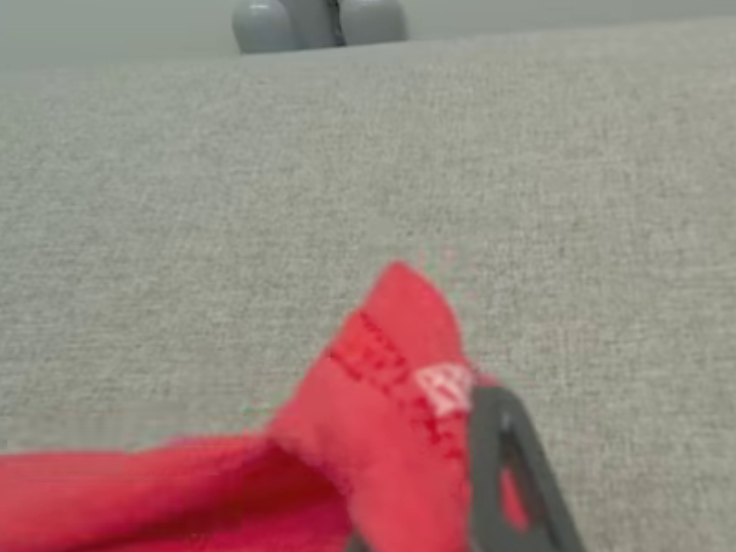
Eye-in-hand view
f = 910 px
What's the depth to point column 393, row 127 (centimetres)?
About 25.6 cm.
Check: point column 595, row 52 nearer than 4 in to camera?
No.
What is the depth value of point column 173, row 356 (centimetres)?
About 19.7 cm.
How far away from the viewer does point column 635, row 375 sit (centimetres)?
About 17.0 cm.
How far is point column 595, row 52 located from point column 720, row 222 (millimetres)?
About 95 mm.
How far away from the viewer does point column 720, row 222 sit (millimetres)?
About 199 mm.
